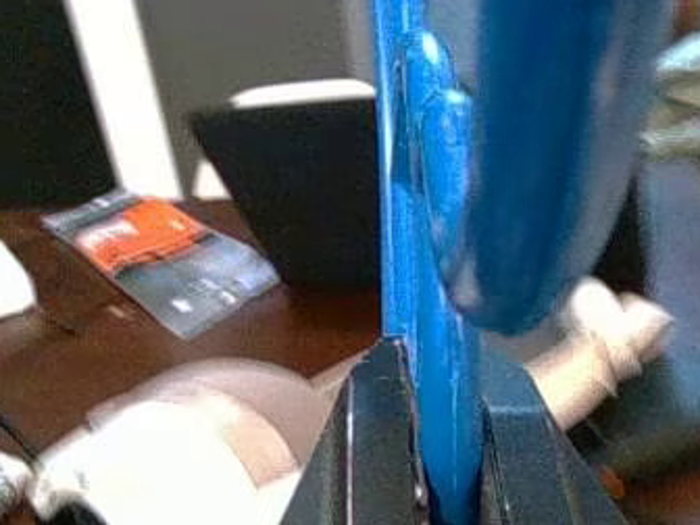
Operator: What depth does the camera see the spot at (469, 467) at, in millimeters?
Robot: 78
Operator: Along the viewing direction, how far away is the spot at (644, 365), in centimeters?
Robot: 49.7
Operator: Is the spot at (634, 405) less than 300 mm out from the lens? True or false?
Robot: false
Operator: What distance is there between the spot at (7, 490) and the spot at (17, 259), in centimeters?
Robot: 38.7
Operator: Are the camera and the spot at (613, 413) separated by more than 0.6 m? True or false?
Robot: false
